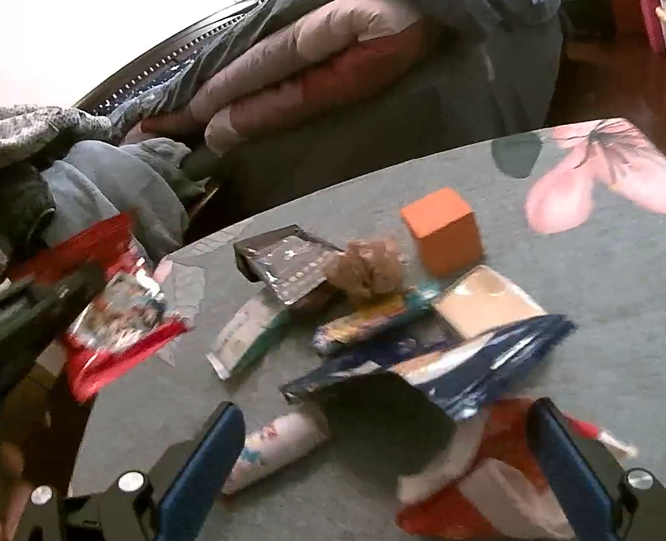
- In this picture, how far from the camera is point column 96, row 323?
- 17.4 cm
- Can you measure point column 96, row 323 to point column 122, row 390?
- 18.9 cm
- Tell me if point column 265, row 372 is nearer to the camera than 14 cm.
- no
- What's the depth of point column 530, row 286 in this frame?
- 17.9 cm
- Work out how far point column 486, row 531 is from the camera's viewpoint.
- 10.2 cm
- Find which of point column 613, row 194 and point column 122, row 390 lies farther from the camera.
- point column 122, row 390
